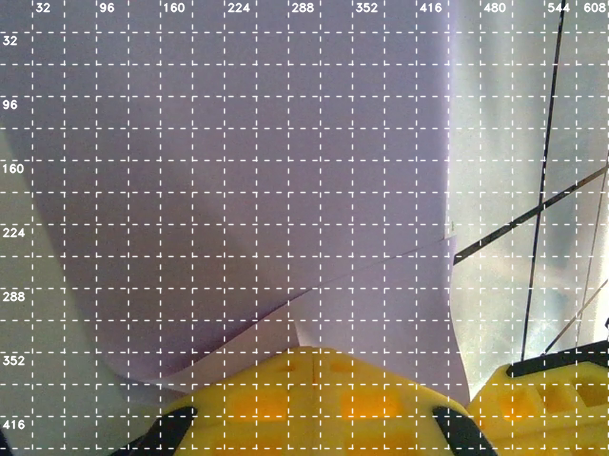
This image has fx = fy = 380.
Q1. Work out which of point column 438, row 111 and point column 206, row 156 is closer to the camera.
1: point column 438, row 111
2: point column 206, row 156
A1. 2

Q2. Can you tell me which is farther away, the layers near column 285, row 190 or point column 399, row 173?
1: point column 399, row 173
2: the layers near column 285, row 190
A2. 1

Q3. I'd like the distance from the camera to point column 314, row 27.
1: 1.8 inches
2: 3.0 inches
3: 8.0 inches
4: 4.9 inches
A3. 2

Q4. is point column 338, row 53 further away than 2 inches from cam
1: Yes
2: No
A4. 1

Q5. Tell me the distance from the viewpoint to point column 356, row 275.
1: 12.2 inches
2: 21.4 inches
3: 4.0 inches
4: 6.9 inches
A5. 3

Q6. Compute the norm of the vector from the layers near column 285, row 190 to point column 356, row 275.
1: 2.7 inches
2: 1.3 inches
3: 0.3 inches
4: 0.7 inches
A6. 2

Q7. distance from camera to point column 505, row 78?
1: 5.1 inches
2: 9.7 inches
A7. 1

